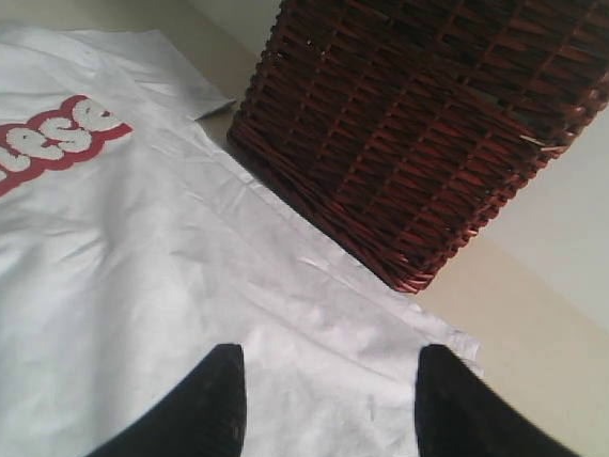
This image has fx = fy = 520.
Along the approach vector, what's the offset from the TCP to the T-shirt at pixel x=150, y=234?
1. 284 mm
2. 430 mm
1

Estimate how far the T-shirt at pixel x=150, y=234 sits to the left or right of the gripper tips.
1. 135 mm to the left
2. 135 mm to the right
1

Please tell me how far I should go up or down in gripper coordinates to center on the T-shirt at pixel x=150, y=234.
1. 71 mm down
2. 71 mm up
1

